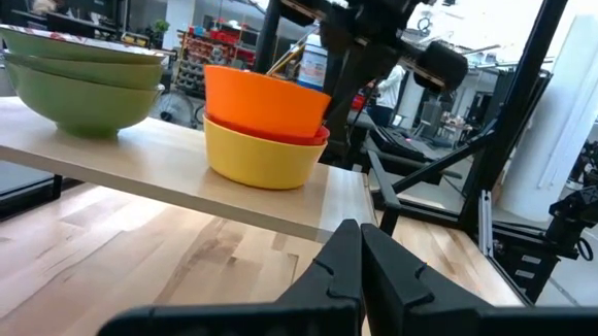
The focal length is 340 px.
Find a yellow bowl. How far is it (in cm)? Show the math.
Position in the image: (262, 159)
Endpoints: (205, 147), (312, 168)
Size in pixels = sqrt((312 - 205)^2 + (168 - 147)^2) = 109 px
Actual size: about 9.6 cm
Distance = focal length * actual size / size in pixels = 340 * 9.6 / 109 = 29.9 cm
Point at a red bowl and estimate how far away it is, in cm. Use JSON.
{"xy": [316, 139], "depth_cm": 29.9}
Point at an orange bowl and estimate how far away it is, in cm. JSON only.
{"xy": [266, 98], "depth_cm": 26.0}
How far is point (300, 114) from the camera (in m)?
0.275
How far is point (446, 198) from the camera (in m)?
1.156
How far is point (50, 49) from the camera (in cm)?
25.5
